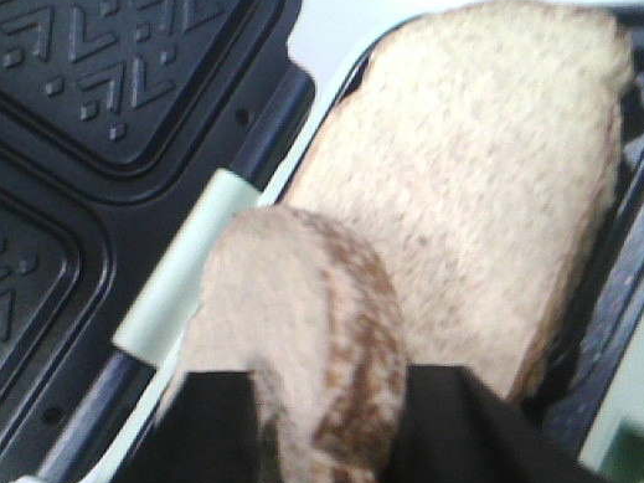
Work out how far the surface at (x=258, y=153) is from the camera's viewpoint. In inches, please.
9.5 inches
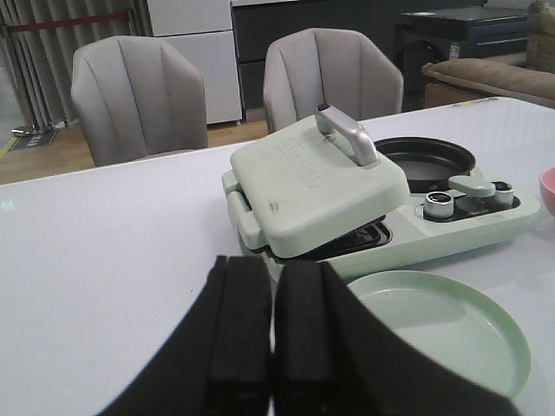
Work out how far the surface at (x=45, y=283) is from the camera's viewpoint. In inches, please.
21.6 inches
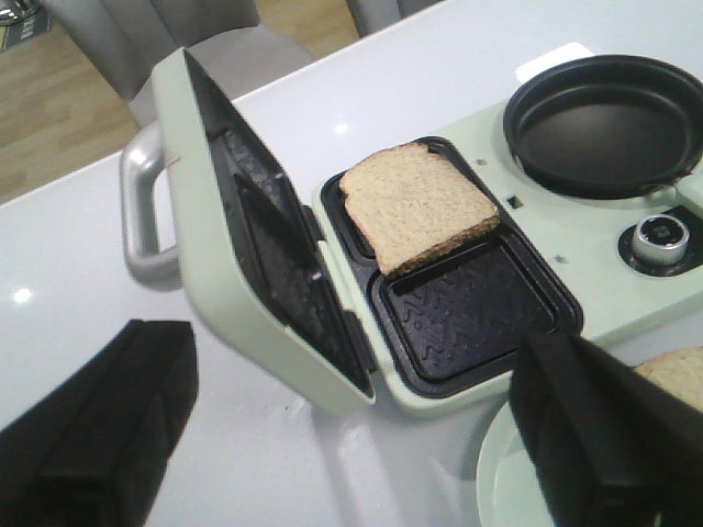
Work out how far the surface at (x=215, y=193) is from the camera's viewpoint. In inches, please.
10.5 inches
